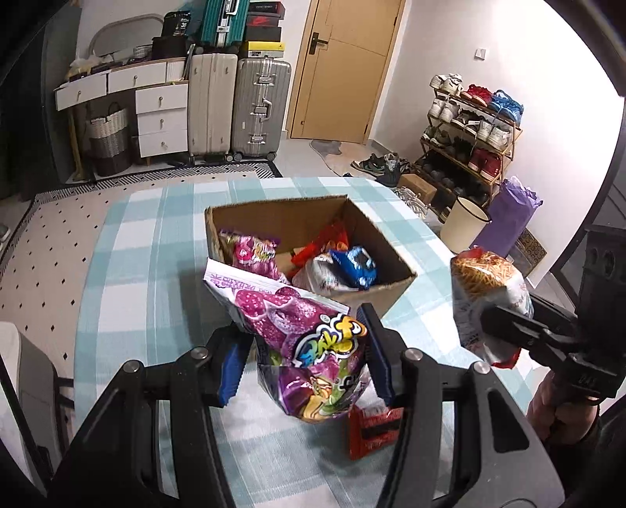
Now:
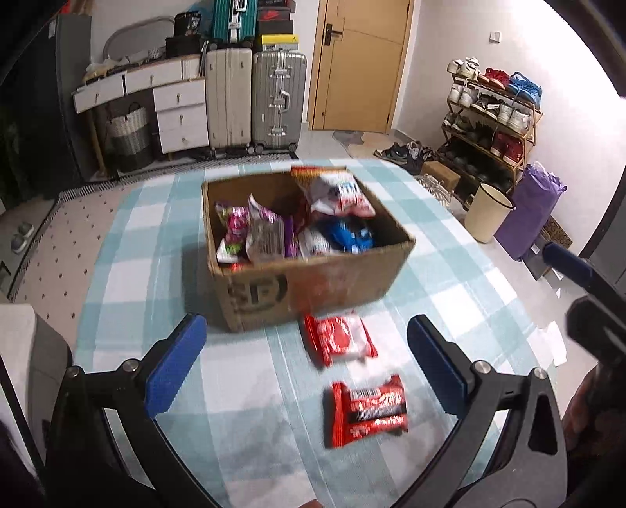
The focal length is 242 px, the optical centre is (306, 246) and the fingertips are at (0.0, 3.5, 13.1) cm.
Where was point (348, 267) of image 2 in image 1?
[356, 302]
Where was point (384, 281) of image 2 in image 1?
[385, 308]
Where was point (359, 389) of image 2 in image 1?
[369, 407]
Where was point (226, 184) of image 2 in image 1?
[229, 210]
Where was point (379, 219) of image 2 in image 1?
[380, 249]
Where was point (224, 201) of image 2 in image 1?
[229, 228]
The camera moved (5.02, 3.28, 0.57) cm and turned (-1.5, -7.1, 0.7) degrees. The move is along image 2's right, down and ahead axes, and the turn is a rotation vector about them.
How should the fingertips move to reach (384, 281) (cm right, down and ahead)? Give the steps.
Match in image 1: (385, 308)
Lens distortion: small
With the camera's turn undone = (385, 308) rotated by (1.5, 7.1, -0.7) degrees = (420, 303)
Parallax in x = 420 - 384 = 36 px
Pixels from centre = 420 - 306 = 114 px
Depth = (focal length * move right - pixels from centre * move ahead) / parallax = (242 * 5.02 - 114 * 0.57) / 36 = (1214.84 - 64.98) / 36 = 1149.86 / 36 = 31.9 cm
Right of the camera ≈ 10.9 cm
Down from the camera ≈ 4.8 cm
From the fingertips = (right, down, depth) - fingertips = (10.9, 4.8, 31.9) - (0.0, 3.5, 13.1) = (10.9, 1.3, 18.8) cm
If I closed now, would that point be between the fingertips? no
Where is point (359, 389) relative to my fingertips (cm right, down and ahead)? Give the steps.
Match in image 1: (369, 407)
Lens distortion: too large to triangulate
Depth ≈ 23.3 cm
Right of the camera ≈ 6.0 cm
Down from the camera ≈ 16.1 cm
From the fingertips = (right, down, depth) - fingertips = (6.0, 16.1, 23.3) - (0.0, 3.5, 13.1) = (6.0, 12.6, 10.2) cm
If I closed now, would that point be between the fingertips? no
